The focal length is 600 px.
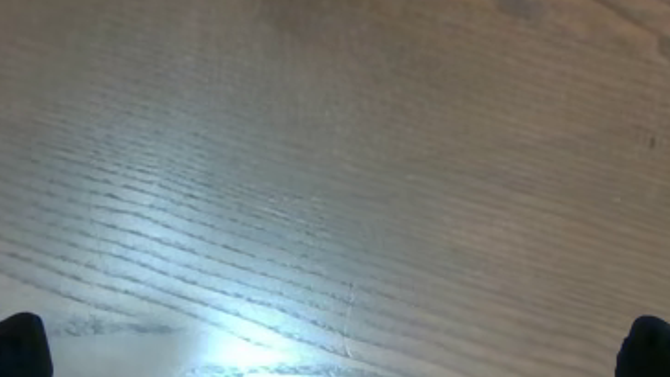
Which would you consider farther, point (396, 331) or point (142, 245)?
point (396, 331)

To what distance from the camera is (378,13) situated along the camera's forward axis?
0.844ft

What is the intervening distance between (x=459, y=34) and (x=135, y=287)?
188 millimetres

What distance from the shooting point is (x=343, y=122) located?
0.880ft

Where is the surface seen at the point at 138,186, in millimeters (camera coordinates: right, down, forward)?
(-88, -1, 268)

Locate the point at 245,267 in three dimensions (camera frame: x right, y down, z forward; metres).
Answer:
(-0.042, 0.036, 0.282)

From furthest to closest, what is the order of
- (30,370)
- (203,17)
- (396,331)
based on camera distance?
1. (396,331)
2. (203,17)
3. (30,370)

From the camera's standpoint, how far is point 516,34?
0.867 ft

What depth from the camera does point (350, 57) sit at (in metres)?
0.261

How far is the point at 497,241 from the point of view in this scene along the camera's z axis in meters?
0.288

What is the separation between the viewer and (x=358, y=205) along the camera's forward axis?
27.8cm

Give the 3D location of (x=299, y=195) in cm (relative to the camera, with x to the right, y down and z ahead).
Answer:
(-1.7, 0.3, 27.5)

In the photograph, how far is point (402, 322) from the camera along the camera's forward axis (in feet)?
0.967

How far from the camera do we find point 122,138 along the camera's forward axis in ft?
0.861

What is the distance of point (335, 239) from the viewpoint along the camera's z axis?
28.2 cm

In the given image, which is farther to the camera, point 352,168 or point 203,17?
point 352,168

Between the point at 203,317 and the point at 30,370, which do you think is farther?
the point at 203,317

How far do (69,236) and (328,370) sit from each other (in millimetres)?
137

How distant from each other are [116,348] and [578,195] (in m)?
0.230

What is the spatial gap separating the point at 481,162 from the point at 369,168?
0.052m

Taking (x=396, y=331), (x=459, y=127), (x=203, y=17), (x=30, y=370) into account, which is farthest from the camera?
(x=396, y=331)

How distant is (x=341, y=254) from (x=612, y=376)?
0.154m

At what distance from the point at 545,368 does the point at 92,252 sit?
0.743 feet
